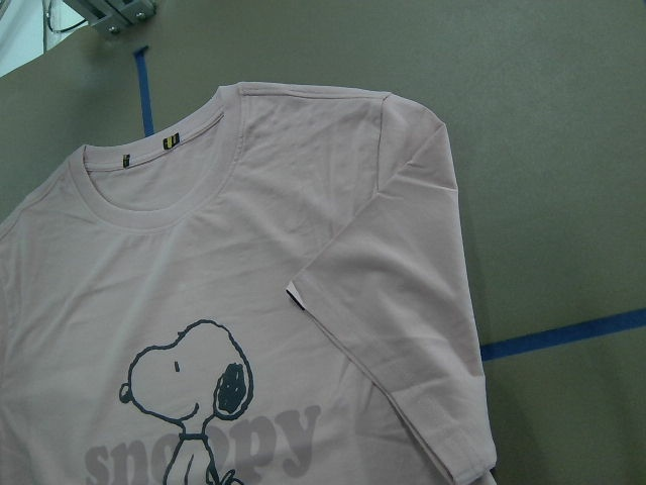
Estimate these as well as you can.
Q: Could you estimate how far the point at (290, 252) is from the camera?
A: 14.1 inches.
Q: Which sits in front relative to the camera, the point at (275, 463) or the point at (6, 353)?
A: The point at (275, 463).
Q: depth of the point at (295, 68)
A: 15.4 inches.
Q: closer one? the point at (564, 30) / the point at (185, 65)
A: The point at (564, 30).
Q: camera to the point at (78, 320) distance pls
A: 16.2 inches.
